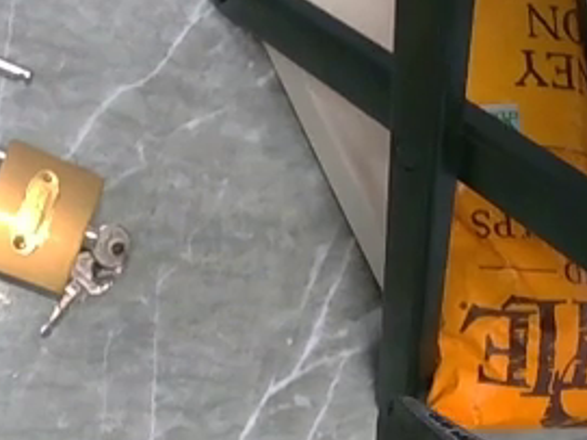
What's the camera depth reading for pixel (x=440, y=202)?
Approximately 32.2 centimeters.
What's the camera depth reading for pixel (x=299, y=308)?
Approximately 41.6 centimeters.
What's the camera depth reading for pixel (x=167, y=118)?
Approximately 40.7 centimeters.
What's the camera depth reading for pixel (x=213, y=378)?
Approximately 39.3 centimeters.
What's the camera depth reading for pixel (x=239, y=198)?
Approximately 41.4 centimeters.
